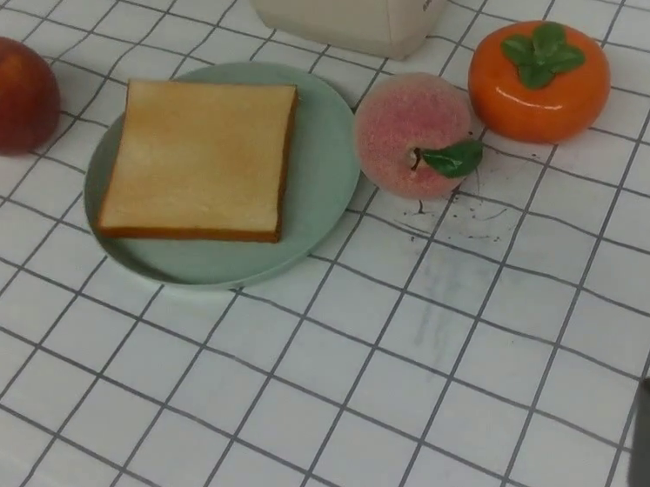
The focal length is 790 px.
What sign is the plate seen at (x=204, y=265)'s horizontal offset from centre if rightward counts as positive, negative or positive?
negative
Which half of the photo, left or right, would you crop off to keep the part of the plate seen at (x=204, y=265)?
right
